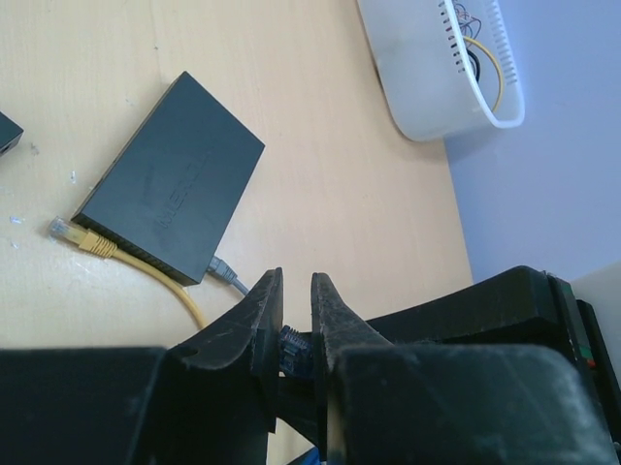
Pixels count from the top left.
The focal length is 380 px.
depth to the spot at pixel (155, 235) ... 27.8 cm.
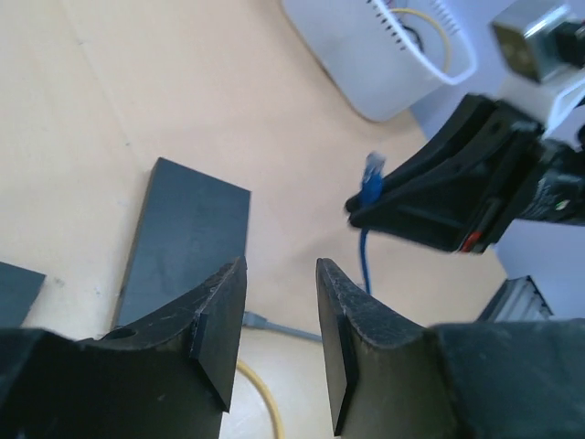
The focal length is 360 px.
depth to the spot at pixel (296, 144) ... 49.1 cm.
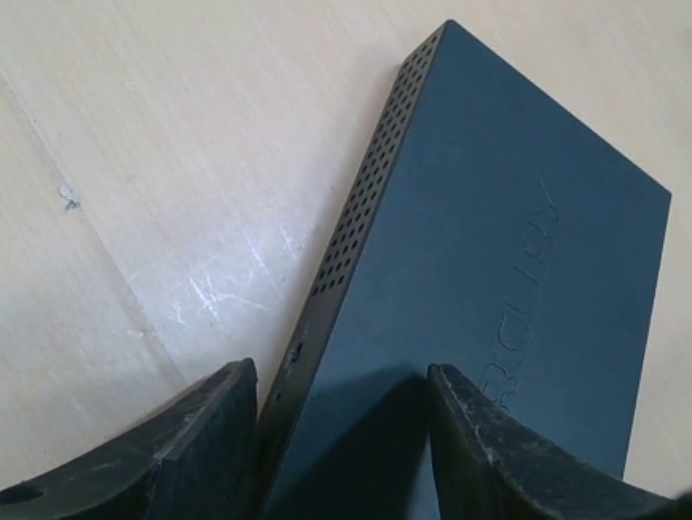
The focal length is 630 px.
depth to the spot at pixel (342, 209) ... 17.7 cm.
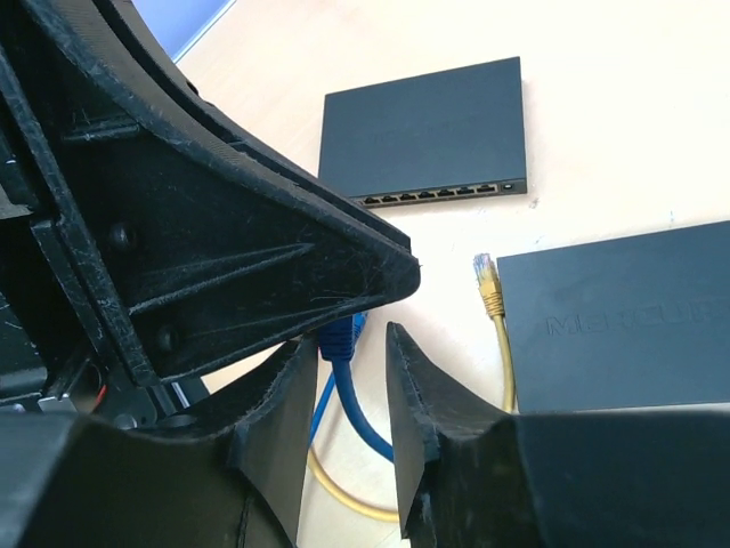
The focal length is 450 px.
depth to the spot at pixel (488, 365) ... 30.1 cm.
